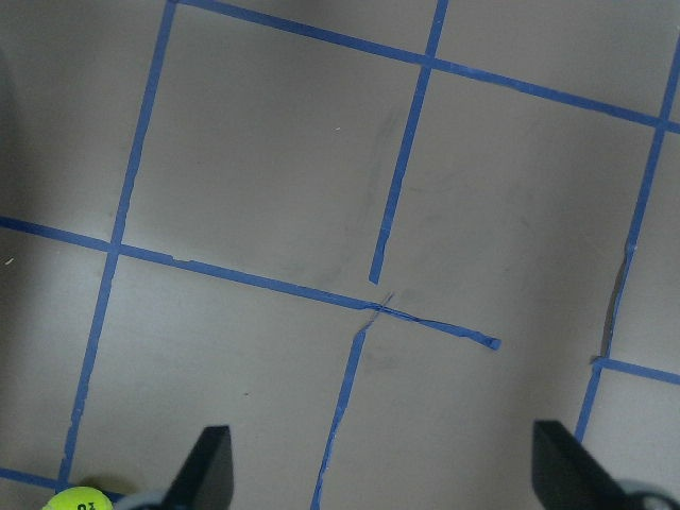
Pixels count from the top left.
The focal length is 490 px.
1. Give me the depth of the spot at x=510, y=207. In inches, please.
18.7 in
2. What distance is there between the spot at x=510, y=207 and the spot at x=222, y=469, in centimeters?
40.6 cm
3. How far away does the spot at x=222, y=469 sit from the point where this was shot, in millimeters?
135 mm
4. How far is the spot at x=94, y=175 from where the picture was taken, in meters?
0.456 m
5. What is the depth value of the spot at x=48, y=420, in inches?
18.4 in
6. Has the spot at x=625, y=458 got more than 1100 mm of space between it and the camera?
no
